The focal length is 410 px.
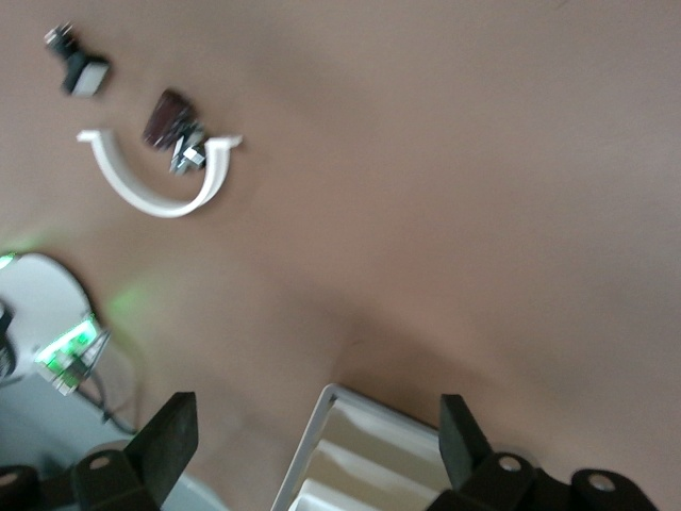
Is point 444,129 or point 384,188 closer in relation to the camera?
point 444,129

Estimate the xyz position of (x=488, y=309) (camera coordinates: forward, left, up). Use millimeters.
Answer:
(431, -152, -51)

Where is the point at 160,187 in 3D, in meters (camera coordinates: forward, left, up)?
(0.488, 0.219, 0.086)

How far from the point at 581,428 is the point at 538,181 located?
0.968ft

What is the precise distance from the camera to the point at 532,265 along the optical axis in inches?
15.60

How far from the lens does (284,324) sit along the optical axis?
20.64 inches

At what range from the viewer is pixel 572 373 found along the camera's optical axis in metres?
0.435

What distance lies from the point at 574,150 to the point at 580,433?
0.324 m

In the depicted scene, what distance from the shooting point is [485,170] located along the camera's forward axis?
1.215ft

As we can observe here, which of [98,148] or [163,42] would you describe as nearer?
[163,42]

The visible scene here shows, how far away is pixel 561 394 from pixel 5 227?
2.556ft

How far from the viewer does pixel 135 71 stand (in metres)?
0.430

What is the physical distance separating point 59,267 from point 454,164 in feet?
1.874

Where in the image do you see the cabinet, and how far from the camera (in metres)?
(351, 447), 0.505 metres

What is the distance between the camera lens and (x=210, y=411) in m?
0.653

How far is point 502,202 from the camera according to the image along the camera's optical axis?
379 mm

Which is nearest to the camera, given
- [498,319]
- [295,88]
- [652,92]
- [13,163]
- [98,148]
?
[652,92]

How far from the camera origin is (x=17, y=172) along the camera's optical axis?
21.54 inches
